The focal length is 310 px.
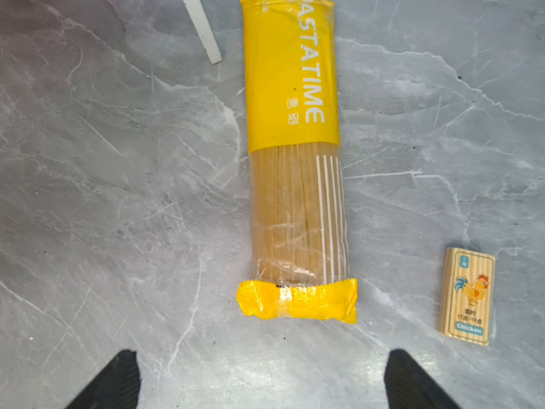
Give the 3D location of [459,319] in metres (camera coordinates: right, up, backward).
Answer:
(0.134, -0.076, -0.231)

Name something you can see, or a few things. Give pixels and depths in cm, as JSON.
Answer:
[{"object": "small wooden chicken block", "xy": [468, 296], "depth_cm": 23.3}, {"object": "bright yellow pack", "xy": [293, 110], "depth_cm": 25.1}]

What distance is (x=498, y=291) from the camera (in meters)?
0.244

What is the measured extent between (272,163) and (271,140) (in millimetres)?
18

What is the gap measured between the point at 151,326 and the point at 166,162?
0.135 metres

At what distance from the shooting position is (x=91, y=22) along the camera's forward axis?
326 mm

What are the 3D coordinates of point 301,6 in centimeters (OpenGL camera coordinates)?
(2.6, 16.7, -27.3)

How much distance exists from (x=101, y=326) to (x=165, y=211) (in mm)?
105

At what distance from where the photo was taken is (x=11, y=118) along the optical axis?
315mm

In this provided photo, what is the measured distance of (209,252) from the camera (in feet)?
0.893

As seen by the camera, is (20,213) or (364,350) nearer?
(364,350)

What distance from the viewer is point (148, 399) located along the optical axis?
0.258 metres

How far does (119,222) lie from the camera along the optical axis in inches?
11.20

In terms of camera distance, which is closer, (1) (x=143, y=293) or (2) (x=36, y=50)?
(1) (x=143, y=293)

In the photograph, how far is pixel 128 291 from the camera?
0.273m

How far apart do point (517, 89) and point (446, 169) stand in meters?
0.092

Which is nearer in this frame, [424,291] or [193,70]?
[424,291]

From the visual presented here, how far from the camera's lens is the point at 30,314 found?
279mm
